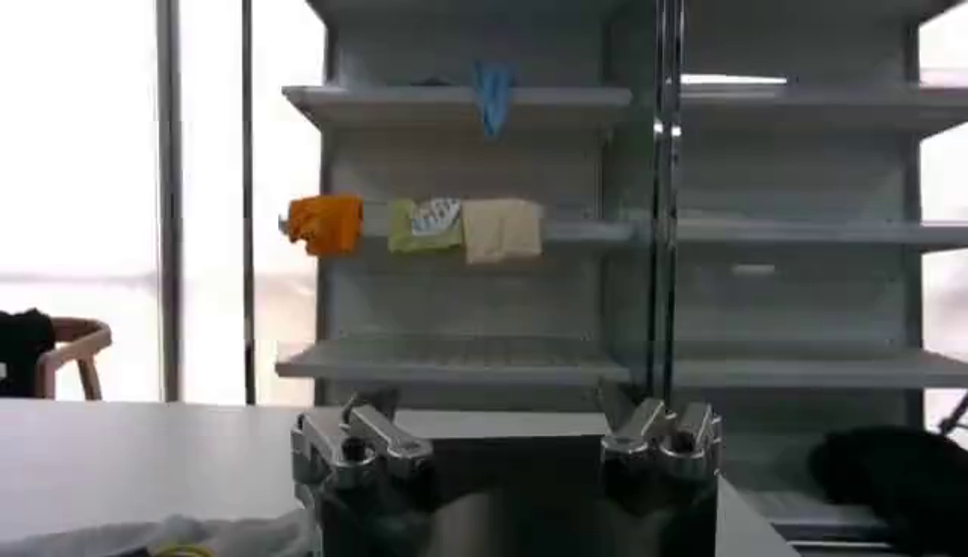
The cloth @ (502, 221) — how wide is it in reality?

0.18 m

